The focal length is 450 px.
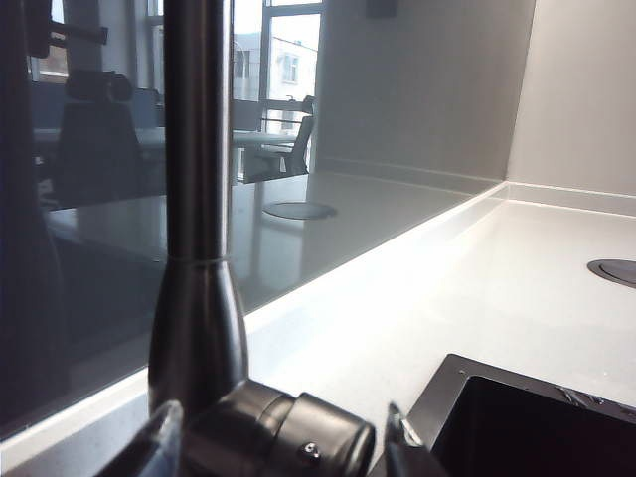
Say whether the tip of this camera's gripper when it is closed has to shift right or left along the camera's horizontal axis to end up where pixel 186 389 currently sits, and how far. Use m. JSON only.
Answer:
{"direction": "left", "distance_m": 0.043}

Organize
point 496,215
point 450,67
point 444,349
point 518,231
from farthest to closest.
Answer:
point 496,215 → point 518,231 → point 450,67 → point 444,349

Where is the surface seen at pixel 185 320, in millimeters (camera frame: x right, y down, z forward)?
(-52, 30, 166)

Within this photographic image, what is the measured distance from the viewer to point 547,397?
0.347m

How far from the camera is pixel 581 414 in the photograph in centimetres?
33.6

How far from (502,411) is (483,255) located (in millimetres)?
425

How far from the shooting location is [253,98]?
1.023 feet

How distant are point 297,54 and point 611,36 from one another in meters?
1.042

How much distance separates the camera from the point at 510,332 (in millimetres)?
470

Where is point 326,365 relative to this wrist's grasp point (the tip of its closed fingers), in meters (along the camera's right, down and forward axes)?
(0.009, 0.067, 0.282)

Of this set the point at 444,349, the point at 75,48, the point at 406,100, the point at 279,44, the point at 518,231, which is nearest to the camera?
the point at 75,48

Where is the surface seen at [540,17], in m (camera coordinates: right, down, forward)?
(0.526, -0.548, 1.116)

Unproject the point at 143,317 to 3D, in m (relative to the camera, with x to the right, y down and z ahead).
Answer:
(-0.104, 0.044, 0.258)

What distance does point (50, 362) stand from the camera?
8.34 inches

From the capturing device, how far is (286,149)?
1.168ft

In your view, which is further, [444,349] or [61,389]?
[444,349]

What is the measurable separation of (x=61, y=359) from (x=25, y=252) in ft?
0.183

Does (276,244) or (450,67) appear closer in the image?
(276,244)

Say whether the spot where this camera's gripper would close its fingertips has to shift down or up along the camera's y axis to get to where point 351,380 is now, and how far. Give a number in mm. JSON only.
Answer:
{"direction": "down", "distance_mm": 74}

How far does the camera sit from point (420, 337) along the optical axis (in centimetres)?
44.1

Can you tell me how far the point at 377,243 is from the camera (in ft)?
1.820

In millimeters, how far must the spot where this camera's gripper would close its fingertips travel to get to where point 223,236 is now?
87

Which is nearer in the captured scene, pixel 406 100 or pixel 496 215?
pixel 406 100

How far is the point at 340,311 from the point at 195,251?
307 millimetres

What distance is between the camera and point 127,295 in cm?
24.6

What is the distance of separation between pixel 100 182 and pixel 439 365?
30.4cm

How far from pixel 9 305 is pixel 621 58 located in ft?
4.189
